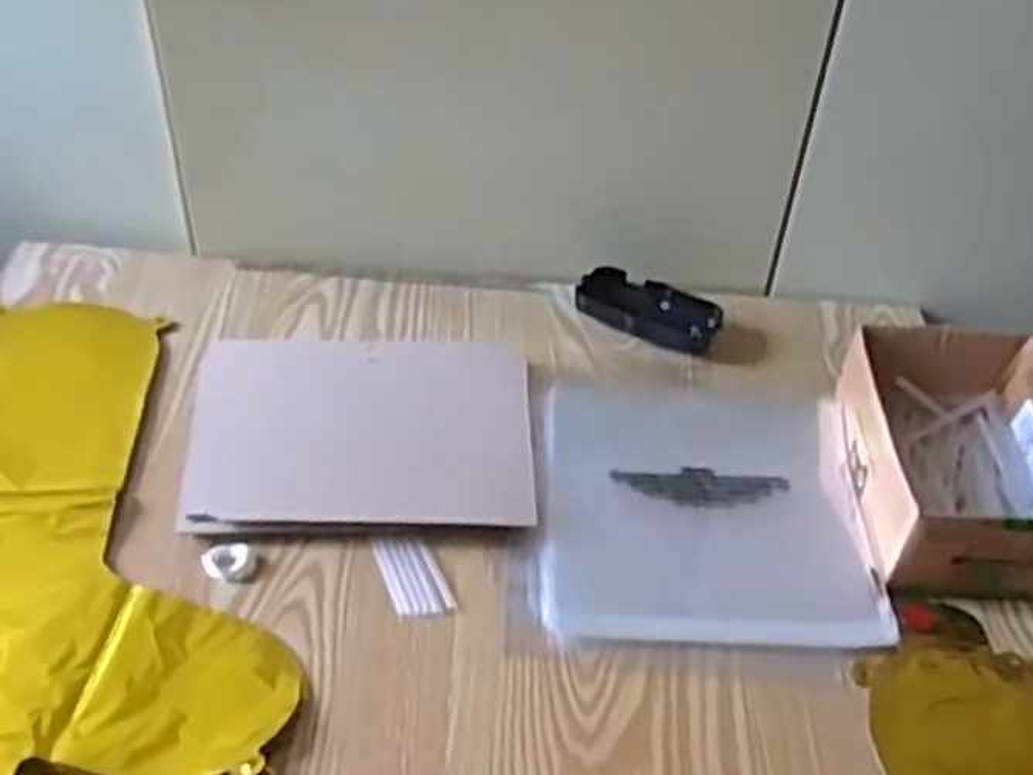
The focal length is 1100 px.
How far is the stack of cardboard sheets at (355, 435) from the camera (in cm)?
73.3
